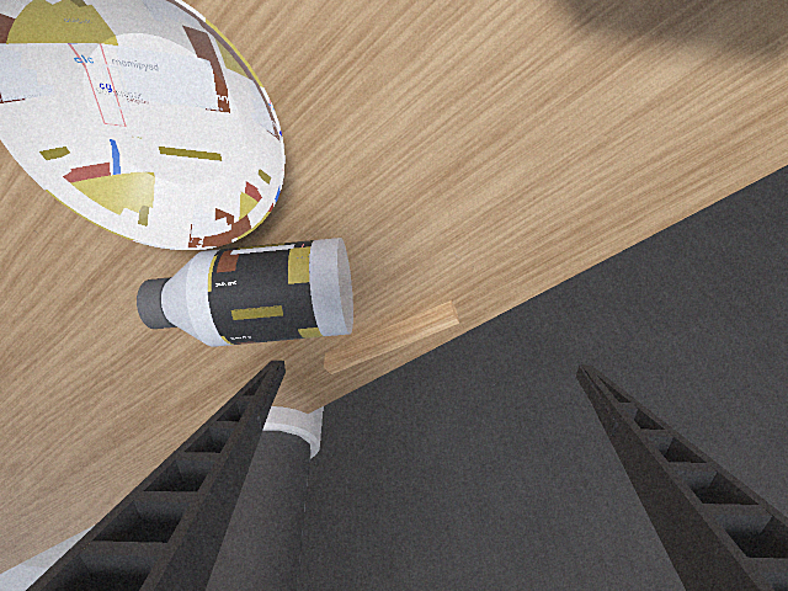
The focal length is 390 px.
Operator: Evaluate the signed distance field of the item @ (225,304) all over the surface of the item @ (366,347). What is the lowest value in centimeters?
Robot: roughly 5 centimeters
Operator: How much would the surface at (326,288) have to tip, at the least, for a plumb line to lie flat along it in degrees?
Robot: roughly 50 deg
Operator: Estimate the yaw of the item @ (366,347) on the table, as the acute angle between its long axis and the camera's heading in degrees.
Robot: roughly 64 deg
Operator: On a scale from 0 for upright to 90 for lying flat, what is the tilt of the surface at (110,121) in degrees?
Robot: roughly 90 deg
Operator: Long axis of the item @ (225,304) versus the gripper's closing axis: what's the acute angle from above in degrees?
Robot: roughly 4 deg
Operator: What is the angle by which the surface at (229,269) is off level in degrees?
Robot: roughly 74 deg
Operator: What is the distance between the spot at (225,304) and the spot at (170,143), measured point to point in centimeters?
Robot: roughly 8 centimeters
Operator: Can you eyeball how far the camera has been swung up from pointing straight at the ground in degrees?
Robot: roughly 44 deg
